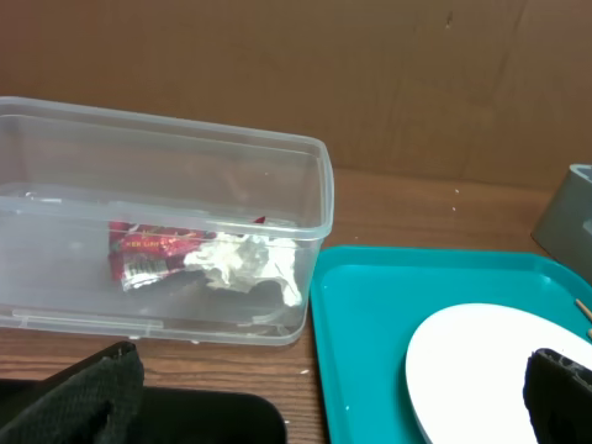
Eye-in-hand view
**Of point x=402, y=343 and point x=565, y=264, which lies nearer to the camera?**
Point x=402, y=343.

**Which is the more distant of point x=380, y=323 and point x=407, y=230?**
Point x=407, y=230.

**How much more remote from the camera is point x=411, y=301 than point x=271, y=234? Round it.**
About 11 centimeters.

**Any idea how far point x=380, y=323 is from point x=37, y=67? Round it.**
About 54 centimeters.

